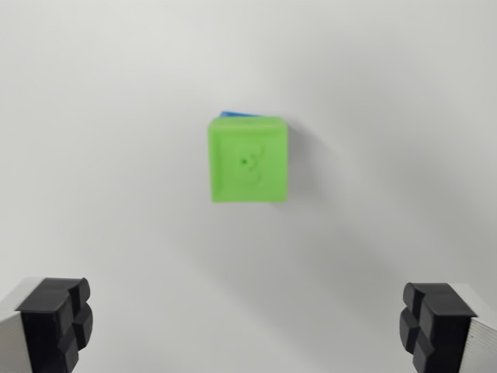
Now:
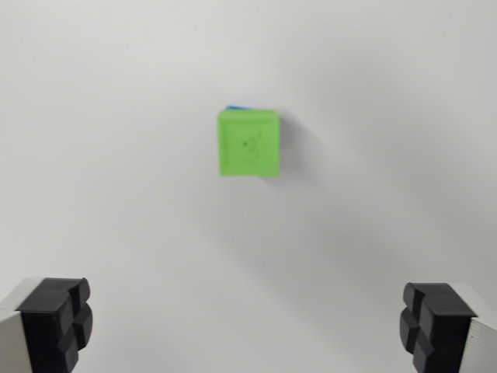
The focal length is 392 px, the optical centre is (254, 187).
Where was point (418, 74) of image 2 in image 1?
[454, 74]
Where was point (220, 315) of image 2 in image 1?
[215, 358]
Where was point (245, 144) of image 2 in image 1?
[244, 162]
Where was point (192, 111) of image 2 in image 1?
[180, 118]
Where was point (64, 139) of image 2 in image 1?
[26, 152]
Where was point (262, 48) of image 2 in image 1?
[266, 42]
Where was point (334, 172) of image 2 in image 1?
[351, 191]
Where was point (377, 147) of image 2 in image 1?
[404, 161]
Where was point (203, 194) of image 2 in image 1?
[195, 218]
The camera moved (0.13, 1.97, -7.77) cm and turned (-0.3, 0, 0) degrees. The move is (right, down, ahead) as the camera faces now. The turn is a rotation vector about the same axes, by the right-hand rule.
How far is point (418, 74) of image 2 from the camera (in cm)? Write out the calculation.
Same point in image 1: (454, 74)
Lens distortion: small
Without the rotation = (454, 74) rotated by (0.3, 0, 0) degrees = (454, 72)
Shift in x = 454 - 418 = 36 px
Pixels from centre = 454 - 254 = 200 px
Depth = (focal length * move right - pixels from centre * move ahead) / shift = (392 * 0.13 - 200 * (-7.77)) / 36 = (50.96 - (-1554)) / 36 = 1604.96 / 36 = 44.6 cm
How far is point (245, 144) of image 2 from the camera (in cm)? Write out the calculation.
Same point in image 1: (244, 162)
Lens distortion: small
Without the rotation = (244, 162) rotated by (0.3, 0, 0) degrees = (244, 160)
Shift in y = 160 - 144 = 16 px
Pixels from centre = 160 - 187 = -27 px
Depth = (focal length * move down - pixels from centre * move ahead) / shift = (392 * 1.97 - (-27) * (-7.77)) / 16 = (772.24 - 209.79) / 16 = 562.45 / 16 = 35.2 cm
